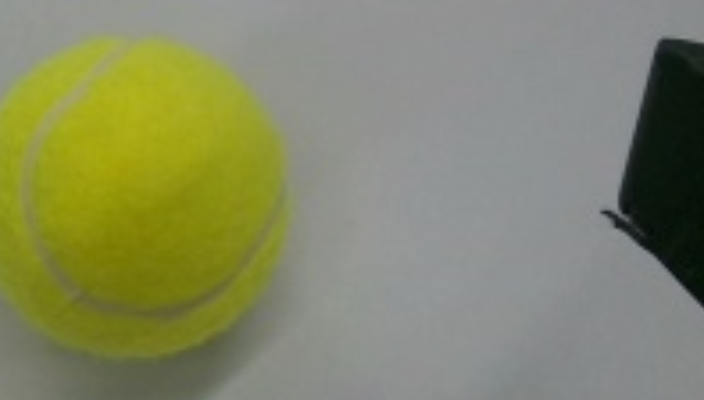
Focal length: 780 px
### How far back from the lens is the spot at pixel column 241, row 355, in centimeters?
18.3

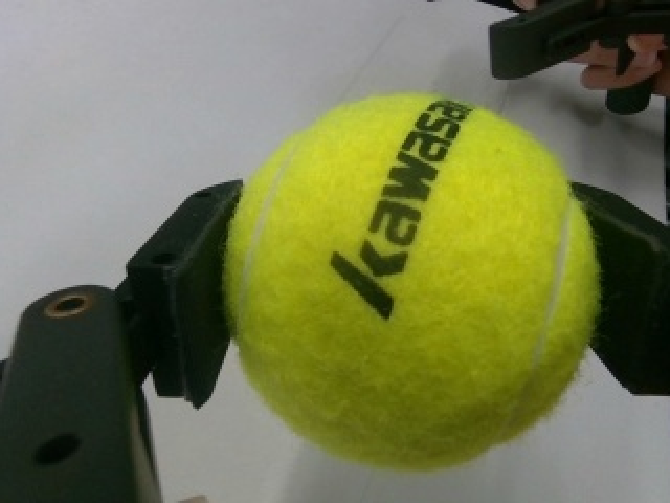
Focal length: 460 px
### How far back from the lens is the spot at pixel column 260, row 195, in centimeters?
8.0

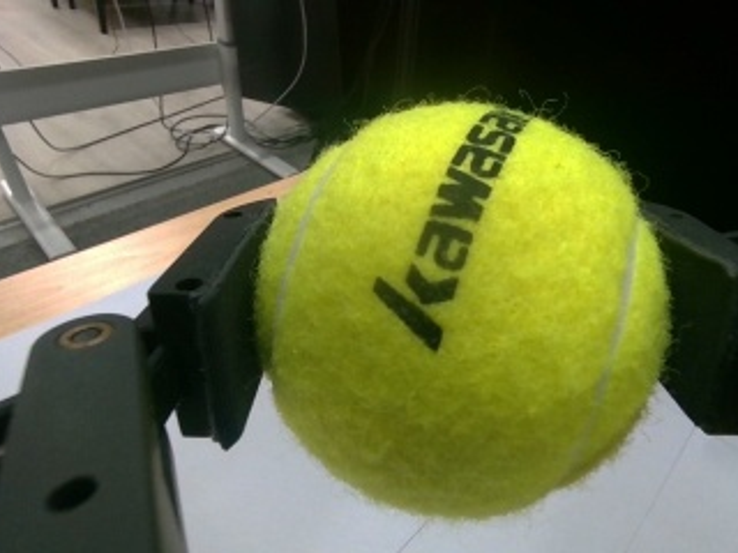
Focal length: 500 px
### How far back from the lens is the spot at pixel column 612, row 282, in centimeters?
6.7

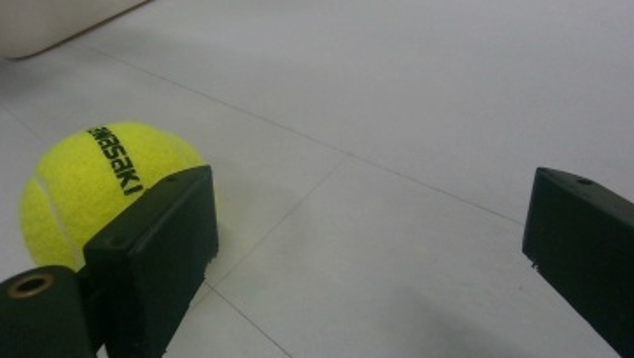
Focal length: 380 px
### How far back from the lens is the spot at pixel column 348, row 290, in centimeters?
14.6

